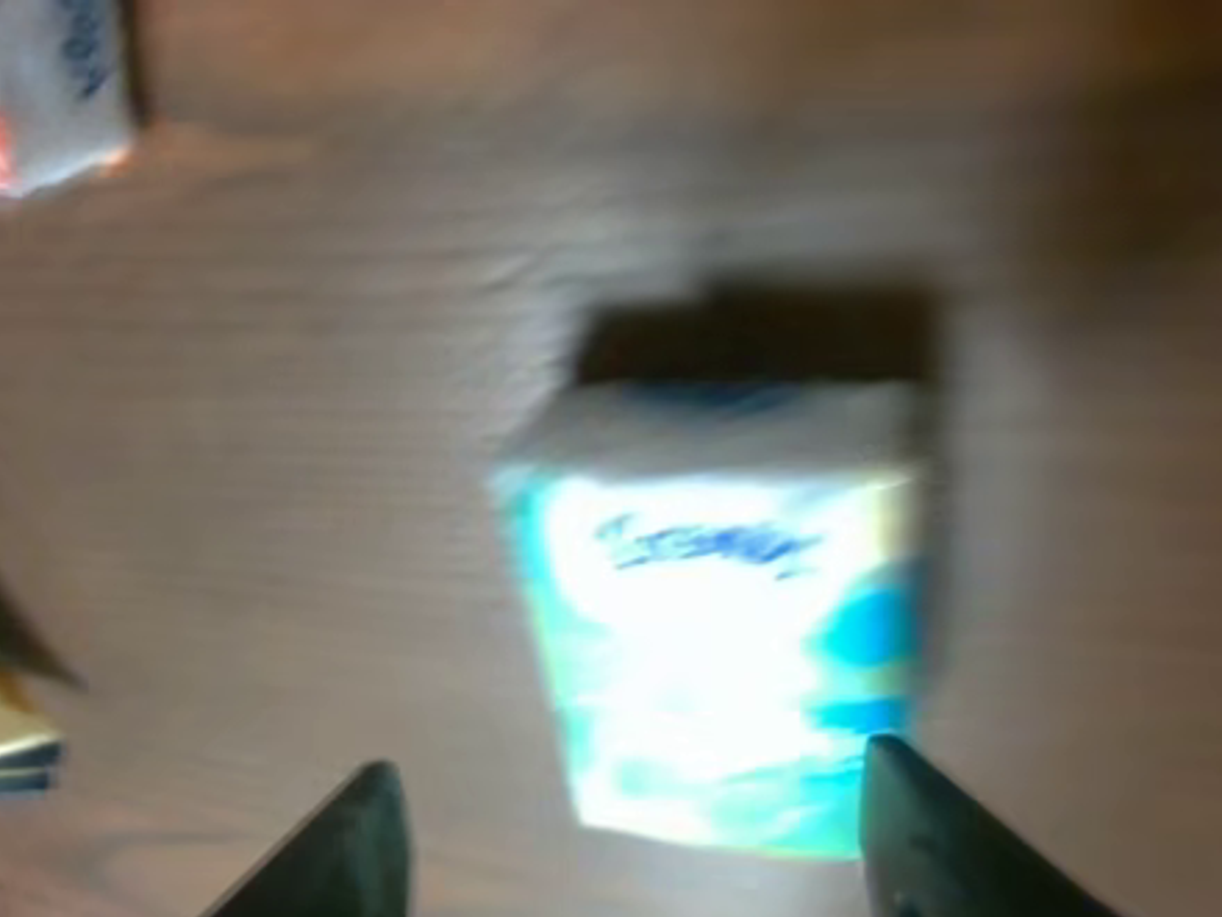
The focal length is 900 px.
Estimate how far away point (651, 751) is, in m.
0.129
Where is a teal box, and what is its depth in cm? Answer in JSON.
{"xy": [723, 626], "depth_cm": 11.4}
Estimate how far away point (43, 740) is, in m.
0.224
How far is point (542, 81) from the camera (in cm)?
11.2
